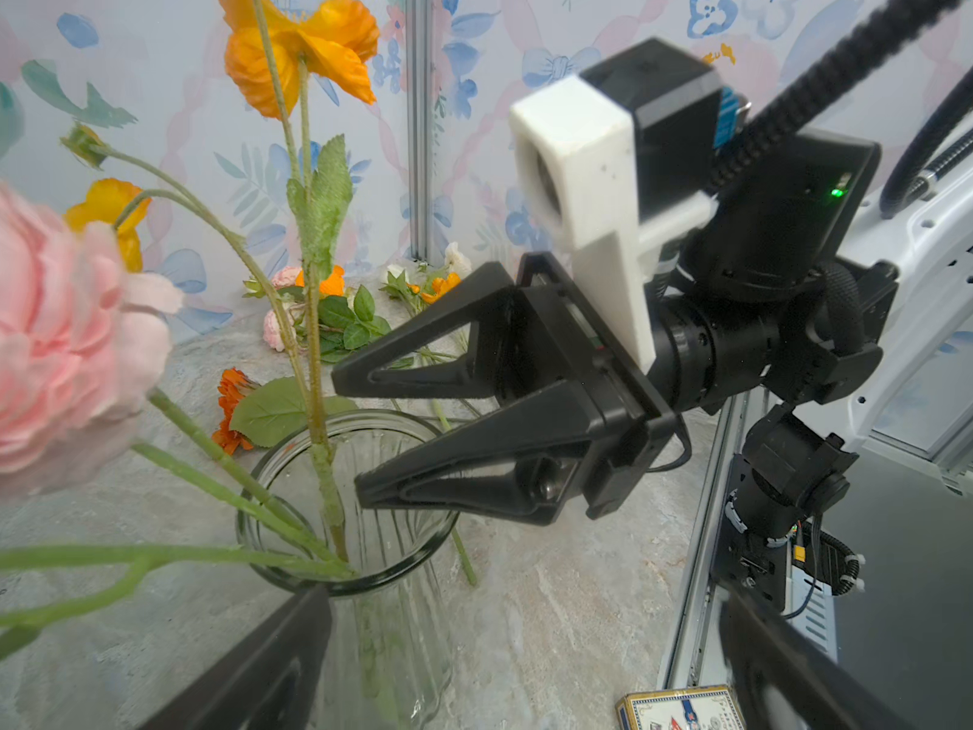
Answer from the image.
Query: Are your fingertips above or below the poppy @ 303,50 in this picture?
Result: below
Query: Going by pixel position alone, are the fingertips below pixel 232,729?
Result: no
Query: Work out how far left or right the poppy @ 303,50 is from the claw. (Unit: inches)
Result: 4.2 left
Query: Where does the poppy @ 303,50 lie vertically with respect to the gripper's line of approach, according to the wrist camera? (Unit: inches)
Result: 5.1 up
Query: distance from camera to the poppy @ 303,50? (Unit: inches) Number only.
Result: 7.8
